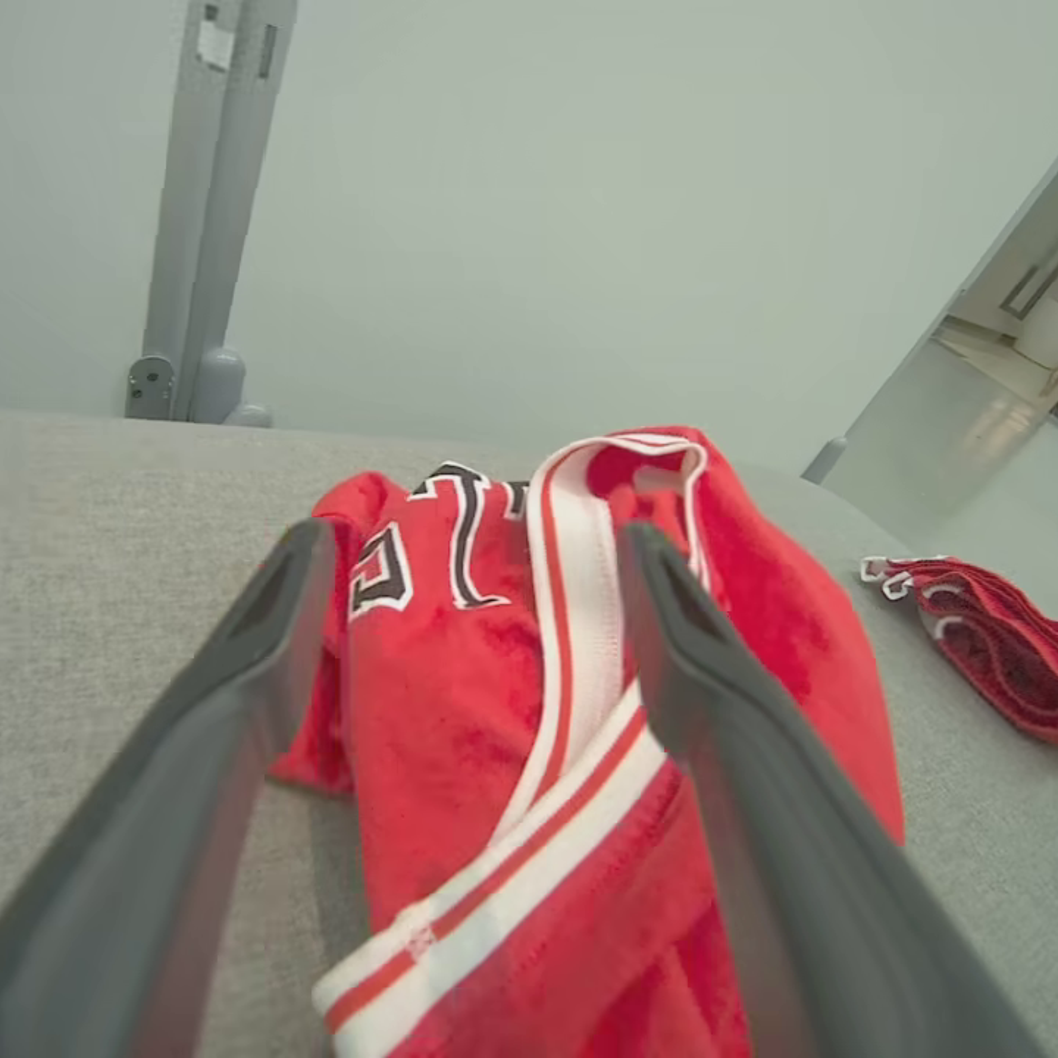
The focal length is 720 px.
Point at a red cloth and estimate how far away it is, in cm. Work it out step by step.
Location: (1036, 663)
Edge pixels: (989, 700), (1045, 615)
Apparent size = √((1045 − 989)² + (700 − 615)²) = 102 px
Actual size ≈ 5.7 cm
Distance = focal length × actual size / apparent size = 720 × 5.7 / 102 = 40.2 cm
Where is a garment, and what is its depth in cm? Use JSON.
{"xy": [547, 949], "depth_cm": 12.2}
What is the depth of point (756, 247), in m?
0.811
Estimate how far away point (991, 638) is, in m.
0.396
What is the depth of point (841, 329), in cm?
96.5
